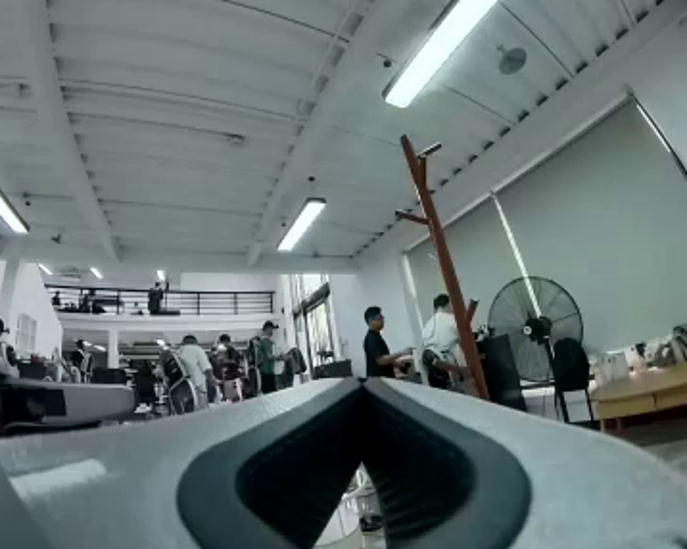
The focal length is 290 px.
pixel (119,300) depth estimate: 555.5 centimetres
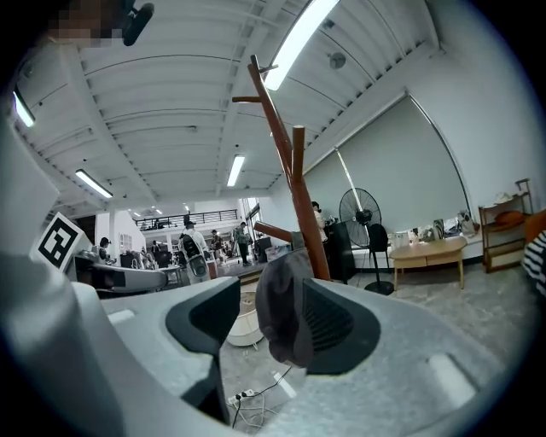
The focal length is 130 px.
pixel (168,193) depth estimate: 321.5 centimetres
